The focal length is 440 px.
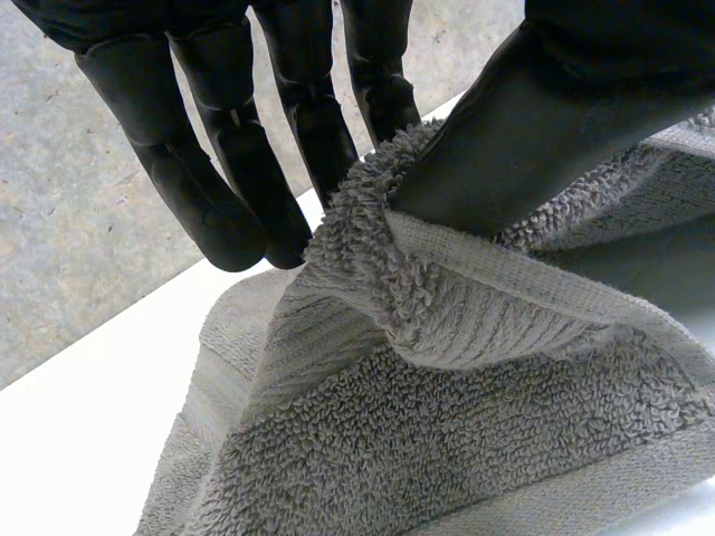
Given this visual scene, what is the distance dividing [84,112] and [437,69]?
56.4 centimetres

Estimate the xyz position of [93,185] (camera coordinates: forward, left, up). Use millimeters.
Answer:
(548, 334, 108)

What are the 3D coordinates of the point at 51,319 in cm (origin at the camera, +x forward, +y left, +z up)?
(55.1, 38.8, -6.1)

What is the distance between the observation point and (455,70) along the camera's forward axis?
80.3 centimetres

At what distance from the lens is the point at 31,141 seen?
509 mm

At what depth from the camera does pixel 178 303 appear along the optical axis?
0.526 m

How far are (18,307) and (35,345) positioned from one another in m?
0.052

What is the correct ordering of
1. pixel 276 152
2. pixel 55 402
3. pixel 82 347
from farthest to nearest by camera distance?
pixel 276 152, pixel 82 347, pixel 55 402

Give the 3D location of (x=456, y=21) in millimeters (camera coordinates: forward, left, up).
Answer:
(786, -176, 452)

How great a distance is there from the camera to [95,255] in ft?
1.847

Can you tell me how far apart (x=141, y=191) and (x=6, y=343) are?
0.805ft

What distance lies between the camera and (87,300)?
56.7 centimetres

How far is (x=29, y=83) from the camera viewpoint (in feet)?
1.637

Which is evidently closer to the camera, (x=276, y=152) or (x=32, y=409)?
(x=32, y=409)

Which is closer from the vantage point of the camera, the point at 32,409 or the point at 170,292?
the point at 32,409

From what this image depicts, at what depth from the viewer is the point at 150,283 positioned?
1.973 ft

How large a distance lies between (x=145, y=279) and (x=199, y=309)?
16.6 centimetres

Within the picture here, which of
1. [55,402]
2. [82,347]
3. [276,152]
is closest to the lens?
[55,402]

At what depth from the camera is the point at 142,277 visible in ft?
1.955

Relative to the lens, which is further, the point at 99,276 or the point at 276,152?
the point at 276,152

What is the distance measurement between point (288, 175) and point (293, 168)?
0.047 feet

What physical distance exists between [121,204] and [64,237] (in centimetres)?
7.7

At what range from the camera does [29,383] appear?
1.692 feet
